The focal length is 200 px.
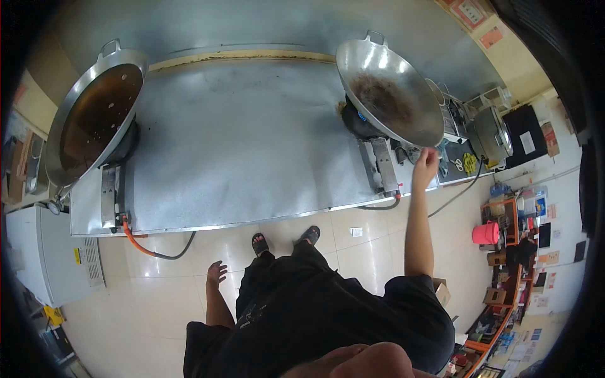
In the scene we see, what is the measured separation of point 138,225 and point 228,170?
0.429m

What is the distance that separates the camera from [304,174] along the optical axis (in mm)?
756

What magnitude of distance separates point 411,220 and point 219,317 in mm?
579

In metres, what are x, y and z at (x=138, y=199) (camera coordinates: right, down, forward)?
(-0.613, 0.045, 0.561)

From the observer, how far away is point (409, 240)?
17.16 inches

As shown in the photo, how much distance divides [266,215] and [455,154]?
1.375m

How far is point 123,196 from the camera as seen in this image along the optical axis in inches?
21.27

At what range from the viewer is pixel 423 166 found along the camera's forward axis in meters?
0.435

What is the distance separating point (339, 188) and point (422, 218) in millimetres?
390

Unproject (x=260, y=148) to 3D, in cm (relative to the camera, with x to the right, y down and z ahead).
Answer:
(-14.8, -15.7, 75.4)

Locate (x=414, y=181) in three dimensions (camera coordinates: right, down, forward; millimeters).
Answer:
(302, -16, 440)

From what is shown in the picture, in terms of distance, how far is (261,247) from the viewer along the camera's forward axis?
4.472 ft

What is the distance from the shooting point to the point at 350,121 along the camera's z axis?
86.7 centimetres

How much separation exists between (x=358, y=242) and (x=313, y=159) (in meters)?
1.188

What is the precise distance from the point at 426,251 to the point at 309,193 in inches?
18.22

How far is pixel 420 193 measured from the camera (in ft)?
1.404

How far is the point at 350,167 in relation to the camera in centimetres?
81.1

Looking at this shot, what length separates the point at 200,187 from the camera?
0.641m
